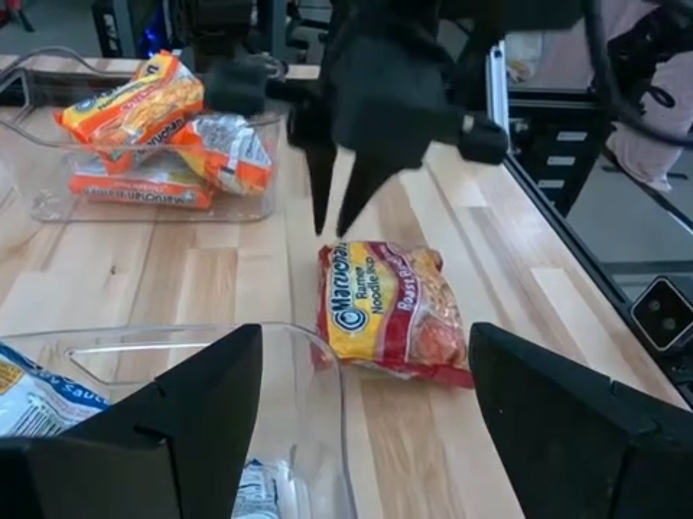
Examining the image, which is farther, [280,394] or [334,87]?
[280,394]

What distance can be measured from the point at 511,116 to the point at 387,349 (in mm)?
561

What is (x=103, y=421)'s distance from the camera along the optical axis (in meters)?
0.06

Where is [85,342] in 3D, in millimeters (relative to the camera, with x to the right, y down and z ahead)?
(-189, 60, 327)

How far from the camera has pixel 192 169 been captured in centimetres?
42.3

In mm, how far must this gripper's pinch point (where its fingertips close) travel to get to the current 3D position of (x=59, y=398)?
139

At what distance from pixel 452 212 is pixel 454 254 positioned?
0.07 meters

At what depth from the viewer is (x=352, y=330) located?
29.0 cm

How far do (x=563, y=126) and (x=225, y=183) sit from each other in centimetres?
56.5

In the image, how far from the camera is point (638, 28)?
2.159 ft

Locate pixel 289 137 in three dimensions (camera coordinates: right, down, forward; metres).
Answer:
(-0.035, -0.074, 0.284)

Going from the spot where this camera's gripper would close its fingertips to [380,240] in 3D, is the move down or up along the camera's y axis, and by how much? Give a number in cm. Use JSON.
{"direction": "up", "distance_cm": 3.9}

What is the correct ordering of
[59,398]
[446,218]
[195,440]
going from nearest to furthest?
[195,440]
[59,398]
[446,218]

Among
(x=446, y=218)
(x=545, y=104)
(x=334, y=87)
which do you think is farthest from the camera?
(x=545, y=104)

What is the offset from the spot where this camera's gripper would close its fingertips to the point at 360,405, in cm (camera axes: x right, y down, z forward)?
(0.5, 7.9, 20.8)

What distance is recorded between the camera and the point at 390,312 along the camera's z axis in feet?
0.98

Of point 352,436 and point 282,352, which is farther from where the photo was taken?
point 282,352

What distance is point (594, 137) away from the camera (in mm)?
770

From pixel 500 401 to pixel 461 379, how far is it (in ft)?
0.76

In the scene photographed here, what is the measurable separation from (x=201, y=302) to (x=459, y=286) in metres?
0.22

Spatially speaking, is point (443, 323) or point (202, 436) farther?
point (443, 323)

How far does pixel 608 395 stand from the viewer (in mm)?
71

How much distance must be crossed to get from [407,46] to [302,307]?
0.695 ft

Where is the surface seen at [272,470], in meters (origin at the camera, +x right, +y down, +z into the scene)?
(-0.044, 0.126, 0.274)

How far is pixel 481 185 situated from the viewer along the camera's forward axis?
0.56 m

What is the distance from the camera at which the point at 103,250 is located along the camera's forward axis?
1.324ft

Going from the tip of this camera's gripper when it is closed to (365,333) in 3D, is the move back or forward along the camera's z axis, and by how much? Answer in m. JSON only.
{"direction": "forward", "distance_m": 0.180}
